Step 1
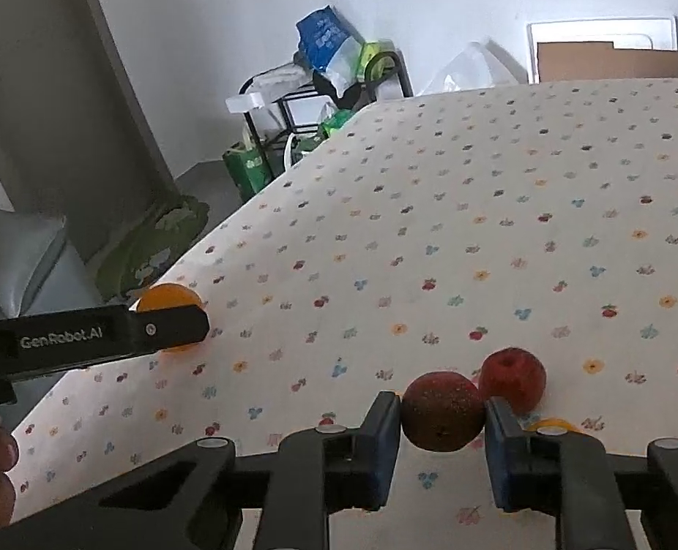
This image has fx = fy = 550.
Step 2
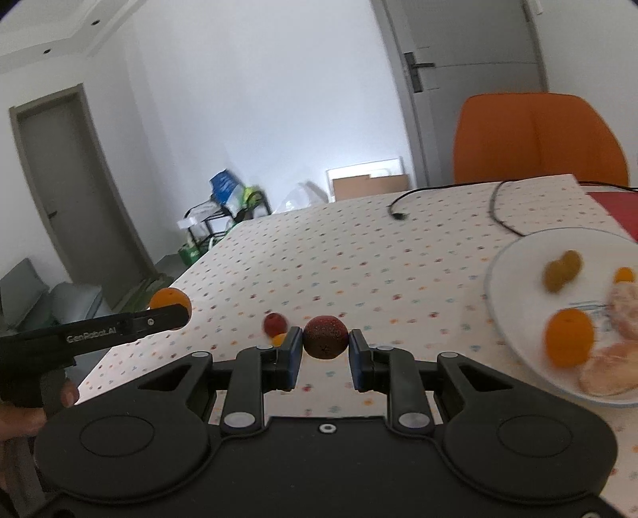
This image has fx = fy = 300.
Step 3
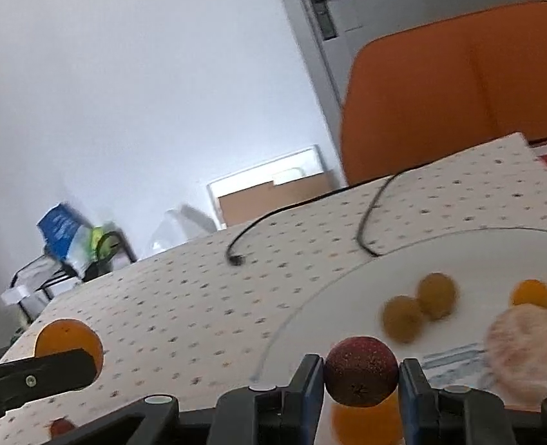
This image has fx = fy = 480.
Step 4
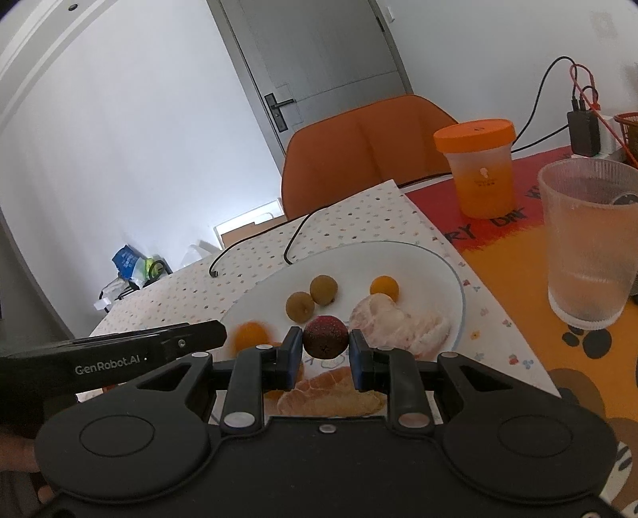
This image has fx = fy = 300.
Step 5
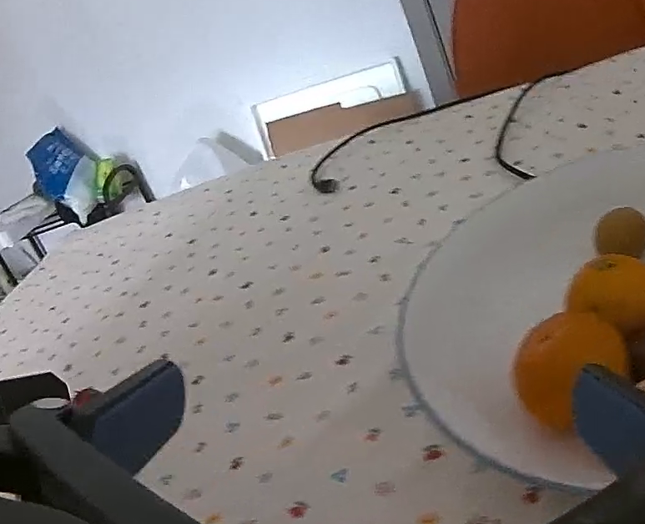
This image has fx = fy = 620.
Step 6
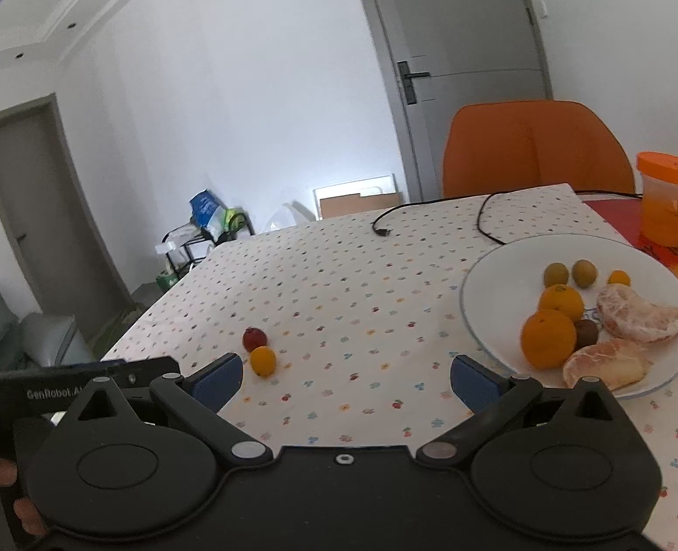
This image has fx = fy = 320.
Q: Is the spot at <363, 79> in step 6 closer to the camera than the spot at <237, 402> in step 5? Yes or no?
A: no
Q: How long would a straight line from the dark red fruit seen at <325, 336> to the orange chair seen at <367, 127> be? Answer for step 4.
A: approx. 0.68 metres
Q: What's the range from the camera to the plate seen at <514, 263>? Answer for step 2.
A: approx. 0.23 metres
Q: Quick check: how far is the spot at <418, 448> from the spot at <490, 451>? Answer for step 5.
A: approx. 0.06 metres
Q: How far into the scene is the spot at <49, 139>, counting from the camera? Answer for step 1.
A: approx. 2.23 metres
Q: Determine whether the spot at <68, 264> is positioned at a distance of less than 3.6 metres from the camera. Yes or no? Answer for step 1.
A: yes
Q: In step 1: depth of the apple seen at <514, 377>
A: approx. 0.18 metres
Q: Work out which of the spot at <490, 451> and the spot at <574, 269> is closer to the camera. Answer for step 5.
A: the spot at <490, 451>
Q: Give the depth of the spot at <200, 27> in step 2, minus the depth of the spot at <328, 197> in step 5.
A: 0.92 metres
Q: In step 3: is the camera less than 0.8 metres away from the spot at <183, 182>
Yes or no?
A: no
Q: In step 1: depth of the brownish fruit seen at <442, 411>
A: approx. 0.13 metres
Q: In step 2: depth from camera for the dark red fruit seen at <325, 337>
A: approx. 0.13 metres
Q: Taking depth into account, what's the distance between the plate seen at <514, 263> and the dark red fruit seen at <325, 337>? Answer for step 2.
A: approx. 0.20 metres
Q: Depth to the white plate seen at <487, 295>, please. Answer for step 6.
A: approx. 0.25 metres
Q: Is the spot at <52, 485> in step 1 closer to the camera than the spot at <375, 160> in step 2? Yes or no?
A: yes
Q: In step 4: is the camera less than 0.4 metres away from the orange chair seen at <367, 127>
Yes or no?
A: no
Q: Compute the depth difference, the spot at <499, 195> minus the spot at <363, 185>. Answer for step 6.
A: approx. -1.25 metres
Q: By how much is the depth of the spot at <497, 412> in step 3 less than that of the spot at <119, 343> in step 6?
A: 0.32 metres
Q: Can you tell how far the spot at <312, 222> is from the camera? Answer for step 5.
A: approx. 0.45 metres
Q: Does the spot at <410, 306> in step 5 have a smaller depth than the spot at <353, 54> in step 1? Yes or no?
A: yes
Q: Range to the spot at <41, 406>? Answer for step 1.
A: approx. 0.30 metres
